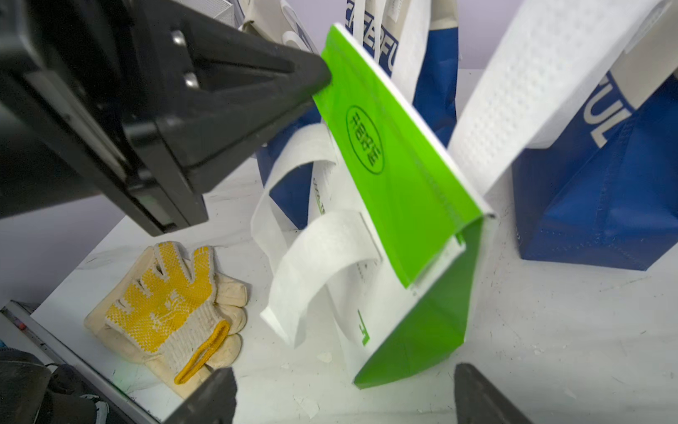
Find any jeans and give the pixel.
I don't see the jeans anywhere in the frame.
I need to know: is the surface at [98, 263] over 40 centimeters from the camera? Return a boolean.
true
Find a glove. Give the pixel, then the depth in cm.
[172, 306], 37.0 centimeters
